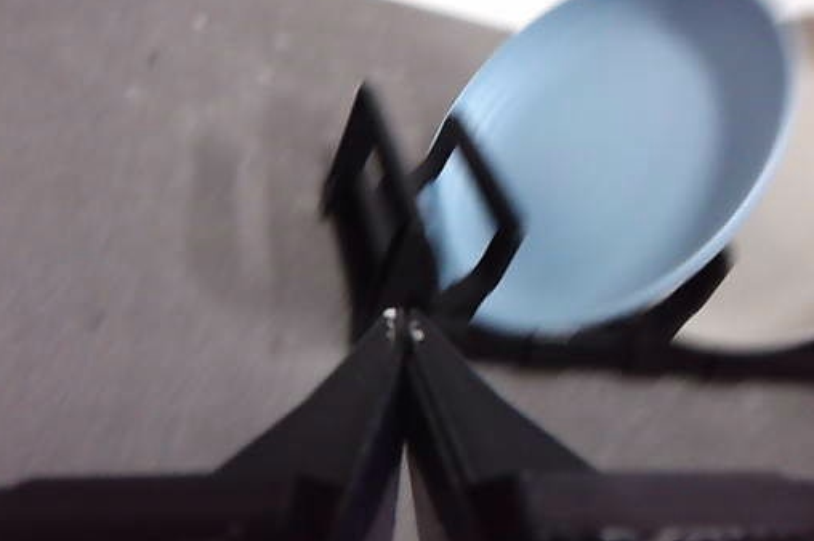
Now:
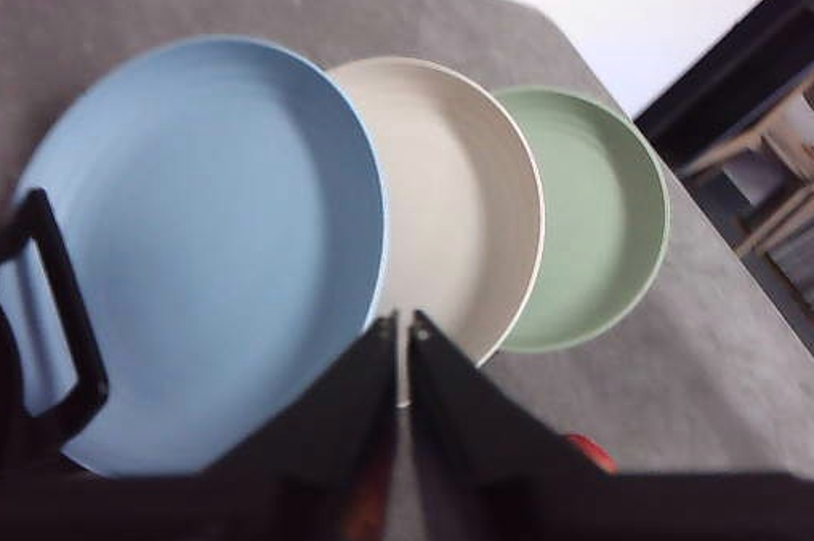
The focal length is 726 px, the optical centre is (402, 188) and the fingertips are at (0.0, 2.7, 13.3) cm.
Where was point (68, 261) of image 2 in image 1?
[486, 155]
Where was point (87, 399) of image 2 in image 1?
[508, 240]
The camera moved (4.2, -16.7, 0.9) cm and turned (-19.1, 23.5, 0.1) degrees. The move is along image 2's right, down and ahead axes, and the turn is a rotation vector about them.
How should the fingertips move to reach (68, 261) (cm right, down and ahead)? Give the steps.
Match in image 1: (486, 155)
Lens distortion: small
Without the rotation = (486, 155) rotated by (19.1, -23.5, -0.1) degrees = (173, -111)
Disparity in y = -111 - 261 = -372 px
Pixels from centre = -111 - 188 = -299 px
Depth = (focal length * move down - pixels from centre * move ahead) / disparity = (726 * (-16.7) - (-299) * 0.9) / (-372) = (-12124.2 - (-269.1)) / (-372) = -11855.1 / (-372) = 31.9 cm
Right of the camera = (x - centre x) * depth / focal length = (68 - 402) * 31.9 / 726 = -14.7 cm
Down from the camera = (y - centre y) * depth / focal length = (261 - 188) * 31.9 / 726 = 3.2 cm
Offset = (right, down, depth) - fingertips = (-14.7, 3.2, 31.9) - (0.0, 2.7, 13.3) = (-14.7, 0.5, 18.6) cm
Between the fingers? no
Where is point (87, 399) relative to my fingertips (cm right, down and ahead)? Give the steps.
Match in image 1: (508, 240)
Lens distortion: small
Without the rotation = (508, 240) rotated by (19.1, -23.5, -0.1) degrees = (200, -12)
Disparity in y = -12 - 399 = -411 px
Pixels from centre = -12 - 188 = -200 px
Depth = (focal length * move down - pixels from centre * move ahead) / disparity = (726 * (-16.7) - (-200) * 0.9) / (-411) = (-12124.2 - (-180)) / (-411) = -11944.2 / (-411) = 29.1 cm
Right of the camera = (x - centre x) * depth / focal length = (87 - 402) * 29.1 / 726 = -12.6 cm
Down from the camera = (y - centre y) * depth / focal length = (399 - 188) * 29.1 / 726 = 8.5 cm
Offset = (right, down, depth) - fingertips = (-12.6, 8.5, 29.1) - (0.0, 2.7, 13.3) = (-12.6, 5.8, 15.8) cm
Between the fingers? no
